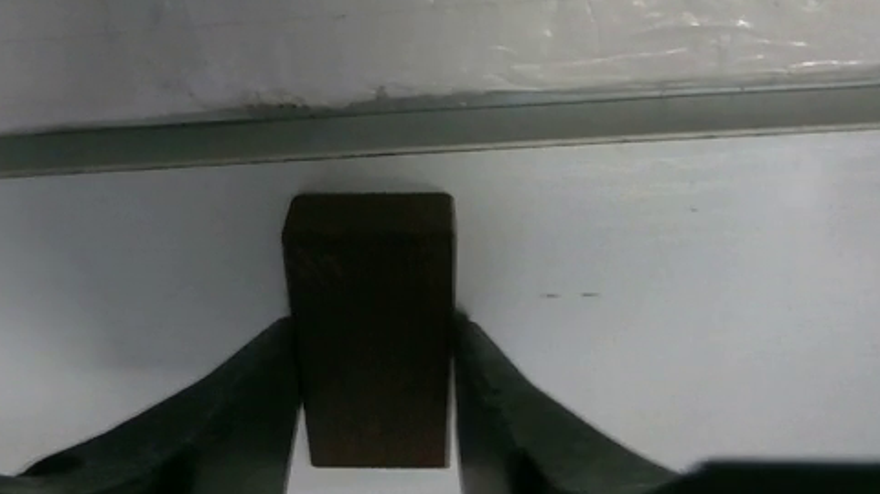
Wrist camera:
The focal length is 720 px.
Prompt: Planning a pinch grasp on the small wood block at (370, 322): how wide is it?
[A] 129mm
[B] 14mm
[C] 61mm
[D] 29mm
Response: [D]

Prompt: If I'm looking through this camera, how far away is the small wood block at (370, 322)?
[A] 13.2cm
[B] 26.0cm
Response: [A]

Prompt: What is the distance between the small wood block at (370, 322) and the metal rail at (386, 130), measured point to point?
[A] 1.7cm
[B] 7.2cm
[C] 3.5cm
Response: [C]

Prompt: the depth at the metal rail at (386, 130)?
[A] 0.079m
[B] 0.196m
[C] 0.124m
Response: [C]

